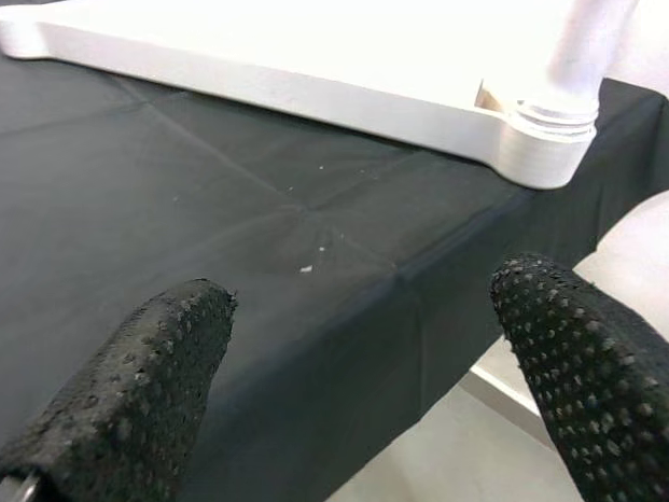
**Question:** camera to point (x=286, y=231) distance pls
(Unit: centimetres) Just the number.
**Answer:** 21

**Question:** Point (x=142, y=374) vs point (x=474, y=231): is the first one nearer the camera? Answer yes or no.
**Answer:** Yes.

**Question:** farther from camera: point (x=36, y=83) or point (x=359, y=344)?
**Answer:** point (x=36, y=83)

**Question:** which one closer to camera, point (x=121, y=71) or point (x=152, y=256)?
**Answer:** point (x=152, y=256)

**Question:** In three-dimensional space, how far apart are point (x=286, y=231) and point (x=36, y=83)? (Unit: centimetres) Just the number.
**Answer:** 27

